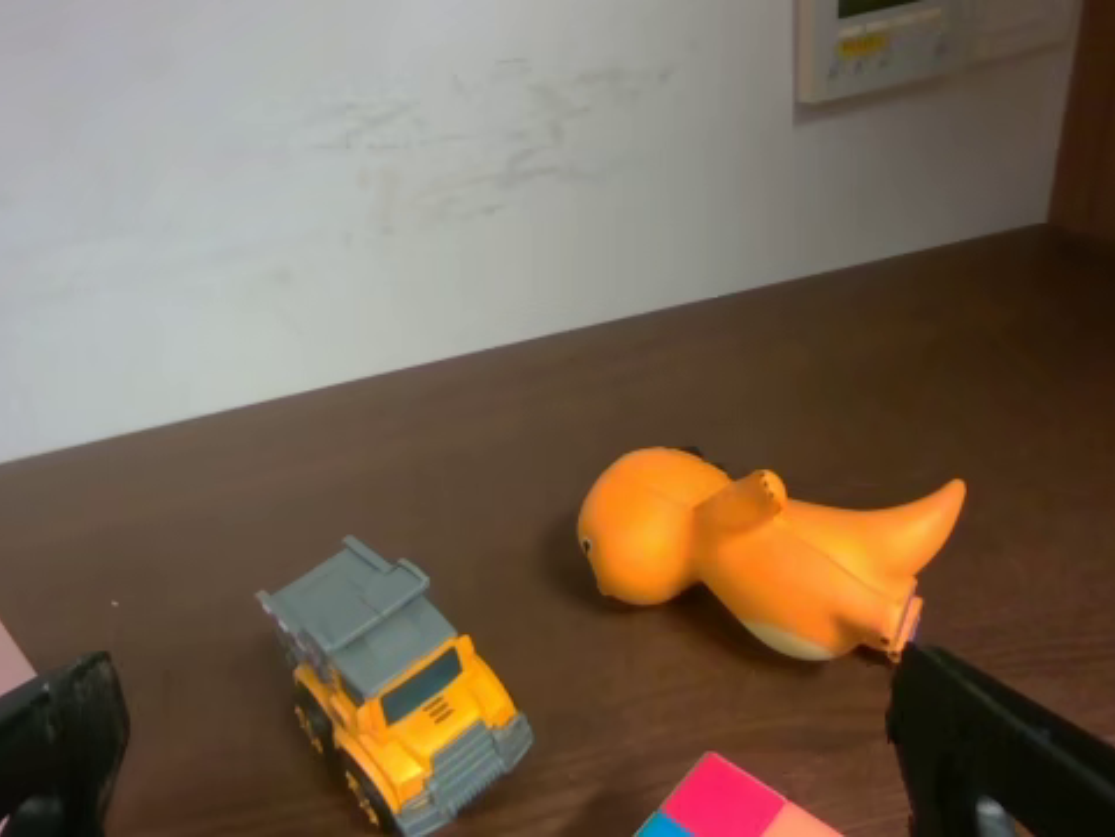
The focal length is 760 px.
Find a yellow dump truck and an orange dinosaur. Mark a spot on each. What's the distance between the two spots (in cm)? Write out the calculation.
Yellow dump truck: pixel (405, 710), depth ≈ 25.6 cm
Orange dinosaur: pixel (807, 566), depth ≈ 26.8 cm
Offset in the image plane ≈ 15.0 cm
Depth offset = 26.8 − 25.6 = 1.2 cm
Total distance = √(offset in the image plane² + depth offset²) = √(15.0² + 1.2²) = 15.0 cm
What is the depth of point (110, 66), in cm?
51.4
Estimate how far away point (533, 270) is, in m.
0.625
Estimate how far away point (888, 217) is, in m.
0.652
